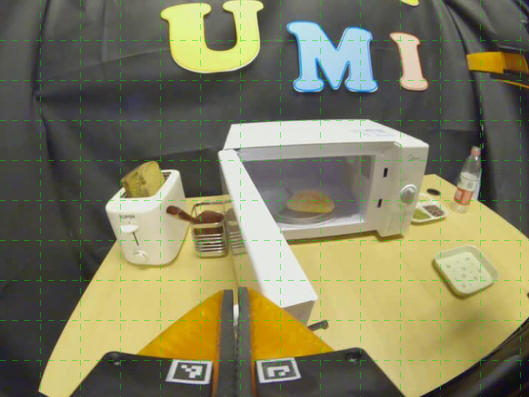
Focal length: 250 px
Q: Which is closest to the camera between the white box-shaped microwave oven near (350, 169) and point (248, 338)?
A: The nearer one is point (248, 338).
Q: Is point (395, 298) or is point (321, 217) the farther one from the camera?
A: Point (321, 217) is the farther one.
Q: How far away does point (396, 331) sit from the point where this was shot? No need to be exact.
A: Roughly 13 inches from the viewpoint.
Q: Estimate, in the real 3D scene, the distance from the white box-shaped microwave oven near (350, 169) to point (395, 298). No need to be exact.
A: approx 15 inches
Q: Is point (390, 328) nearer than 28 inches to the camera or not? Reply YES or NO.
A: YES.
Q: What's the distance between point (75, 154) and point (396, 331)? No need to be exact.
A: About 39 inches, straight-line.
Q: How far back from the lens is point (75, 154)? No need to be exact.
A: I'd say 24 inches.
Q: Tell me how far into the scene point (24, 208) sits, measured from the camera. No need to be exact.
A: About 18 inches from the camera.
